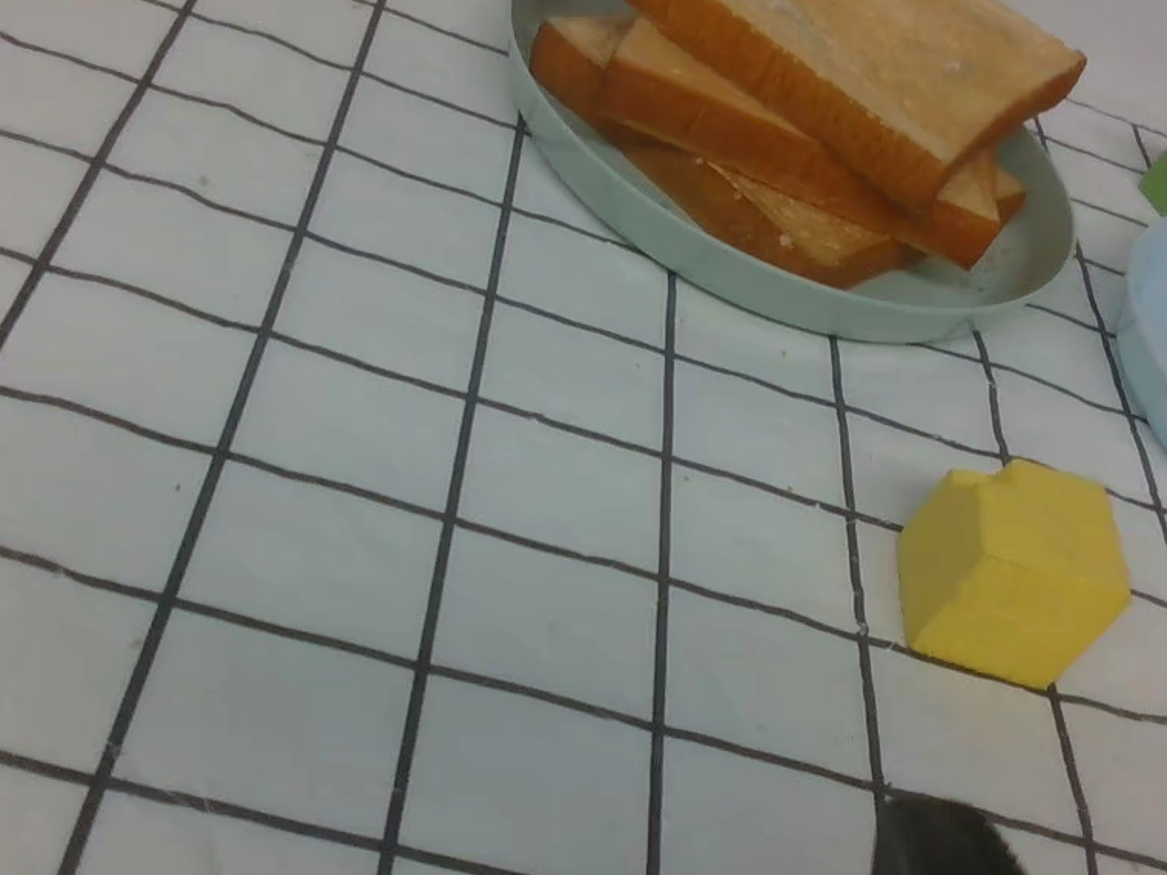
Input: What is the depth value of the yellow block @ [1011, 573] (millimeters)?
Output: 282
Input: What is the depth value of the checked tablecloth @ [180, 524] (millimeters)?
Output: 250
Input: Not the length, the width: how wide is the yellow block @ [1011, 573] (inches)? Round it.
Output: 2
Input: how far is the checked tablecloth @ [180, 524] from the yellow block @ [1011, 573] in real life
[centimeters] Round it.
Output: 16
